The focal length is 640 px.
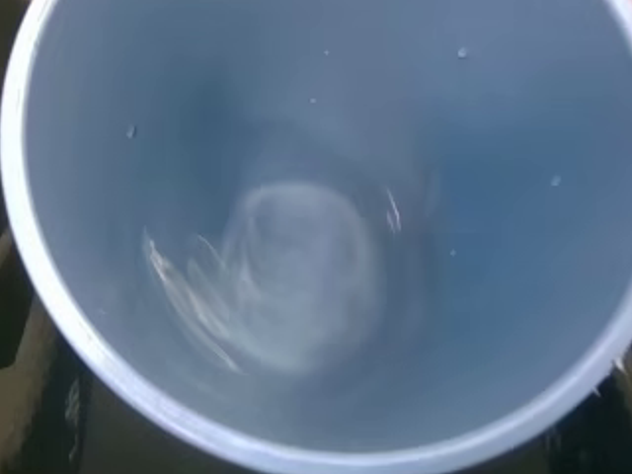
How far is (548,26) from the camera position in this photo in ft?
0.33

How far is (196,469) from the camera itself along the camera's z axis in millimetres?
318

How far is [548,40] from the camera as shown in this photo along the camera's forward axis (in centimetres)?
10.1

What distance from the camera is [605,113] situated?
0.317ft

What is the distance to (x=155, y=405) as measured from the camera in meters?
0.08

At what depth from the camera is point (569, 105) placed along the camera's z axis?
102mm

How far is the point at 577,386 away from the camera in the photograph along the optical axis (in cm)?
8.4

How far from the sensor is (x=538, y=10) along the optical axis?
0.10m

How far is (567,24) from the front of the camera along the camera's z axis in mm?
97
